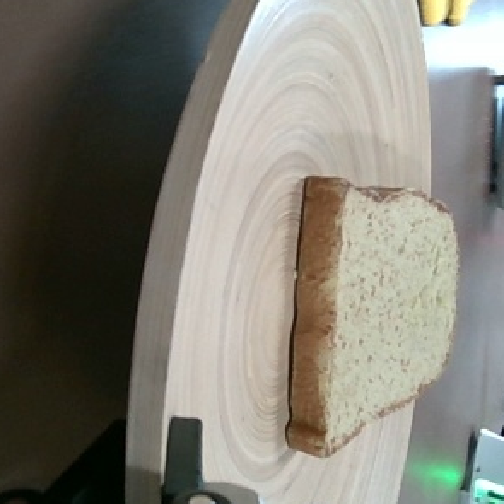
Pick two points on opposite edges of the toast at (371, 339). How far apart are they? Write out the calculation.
Real size ≈ 10.1 cm
Edges: (365, 427), (383, 189)
Size in the image = √((383 − 365)² + (427 − 189)²) = 239 px
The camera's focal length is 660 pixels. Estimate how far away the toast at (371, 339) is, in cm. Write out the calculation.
Distance from the camera = focal length × real size ÷ size in the image = 660 × 10.1 ÷ 239 = 27.9 cm
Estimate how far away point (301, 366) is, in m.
0.26
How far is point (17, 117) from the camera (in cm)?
18.2
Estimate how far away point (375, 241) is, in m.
0.28
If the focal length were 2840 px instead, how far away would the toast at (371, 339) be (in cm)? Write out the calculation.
Distance from the camera = focal length × real size ÷ size in the image = 2840 × 10.1 ÷ 239 = 120.0 cm
